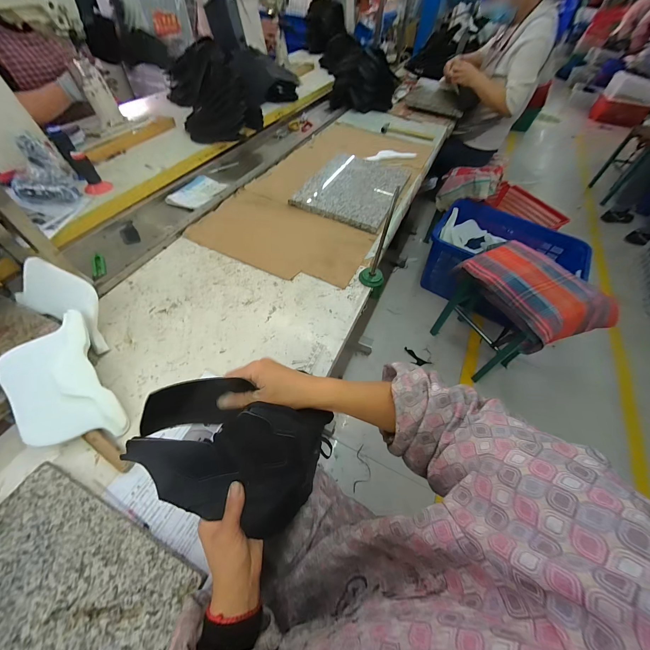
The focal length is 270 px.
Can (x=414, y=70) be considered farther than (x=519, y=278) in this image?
Yes

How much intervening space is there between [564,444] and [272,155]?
1.18m

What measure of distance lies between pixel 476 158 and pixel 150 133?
1.53 metres

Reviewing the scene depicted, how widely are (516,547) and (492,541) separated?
1.5 cm

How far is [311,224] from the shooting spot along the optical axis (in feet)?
2.56

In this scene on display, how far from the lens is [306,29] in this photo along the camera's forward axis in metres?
1.74

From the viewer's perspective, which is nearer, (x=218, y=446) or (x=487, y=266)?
(x=218, y=446)

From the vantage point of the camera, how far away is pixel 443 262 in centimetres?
141.5

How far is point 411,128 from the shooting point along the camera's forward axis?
1.24 meters

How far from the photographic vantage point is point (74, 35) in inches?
30.01

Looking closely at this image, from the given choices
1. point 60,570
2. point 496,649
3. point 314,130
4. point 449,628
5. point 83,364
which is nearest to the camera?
point 496,649

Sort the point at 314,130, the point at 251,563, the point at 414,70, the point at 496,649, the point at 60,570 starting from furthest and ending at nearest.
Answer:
the point at 414,70
the point at 314,130
the point at 60,570
the point at 251,563
the point at 496,649

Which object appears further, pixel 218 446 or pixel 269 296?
pixel 269 296

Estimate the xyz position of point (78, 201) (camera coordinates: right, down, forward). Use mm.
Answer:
(-636, -320, 711)

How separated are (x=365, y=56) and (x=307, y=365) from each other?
4.971 ft

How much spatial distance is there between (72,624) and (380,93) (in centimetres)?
183.9

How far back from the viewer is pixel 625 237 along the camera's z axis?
72.90 inches

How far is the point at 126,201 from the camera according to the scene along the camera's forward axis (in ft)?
2.55

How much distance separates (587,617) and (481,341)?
140.2 centimetres

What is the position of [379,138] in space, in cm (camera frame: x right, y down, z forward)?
(23.5, -80.9, 119.0)

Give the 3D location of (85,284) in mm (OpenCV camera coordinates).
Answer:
(-433, -73, 497)

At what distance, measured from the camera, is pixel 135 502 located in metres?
0.40

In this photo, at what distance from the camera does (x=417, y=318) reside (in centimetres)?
148.0
